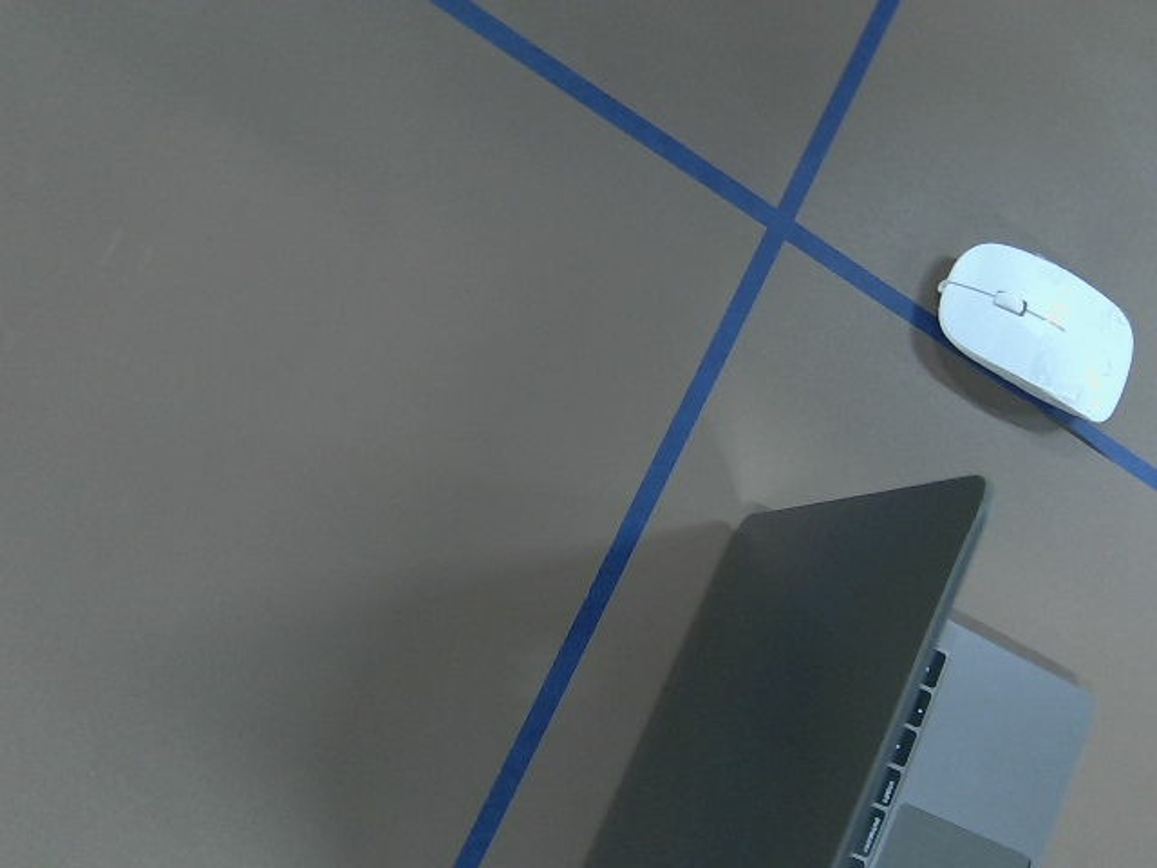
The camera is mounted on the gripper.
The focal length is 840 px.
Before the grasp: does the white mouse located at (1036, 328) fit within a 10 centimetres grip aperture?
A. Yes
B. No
A.

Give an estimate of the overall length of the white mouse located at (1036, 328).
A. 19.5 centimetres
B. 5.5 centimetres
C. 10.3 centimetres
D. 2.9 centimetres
C.

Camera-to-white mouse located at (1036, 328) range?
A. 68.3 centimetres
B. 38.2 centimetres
B.

